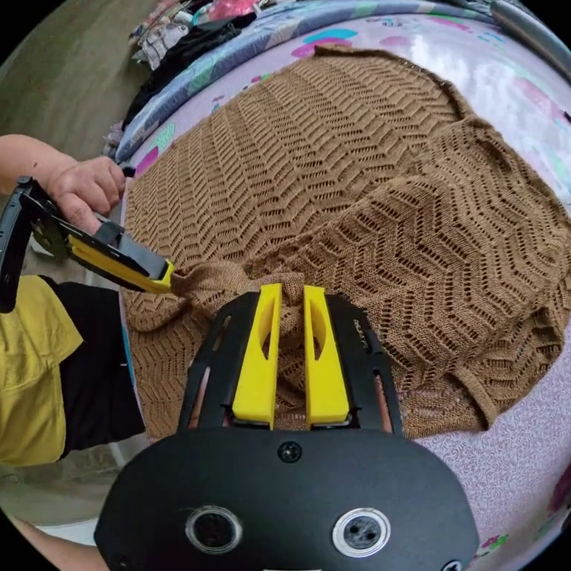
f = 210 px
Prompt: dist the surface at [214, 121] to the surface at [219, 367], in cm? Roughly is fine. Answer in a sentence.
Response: It comes to 39 centimeters.

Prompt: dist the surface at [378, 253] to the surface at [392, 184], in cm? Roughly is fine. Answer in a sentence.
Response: It comes to 6 centimeters.

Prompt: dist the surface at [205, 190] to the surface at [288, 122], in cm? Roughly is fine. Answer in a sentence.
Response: It comes to 14 centimeters.

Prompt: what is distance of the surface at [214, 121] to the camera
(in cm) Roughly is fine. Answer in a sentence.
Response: I'd estimate 28 centimeters.

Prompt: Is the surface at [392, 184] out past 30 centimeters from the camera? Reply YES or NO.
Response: NO

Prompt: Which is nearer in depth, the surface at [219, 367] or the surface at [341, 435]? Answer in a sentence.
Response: The surface at [341, 435] is the nearer one.

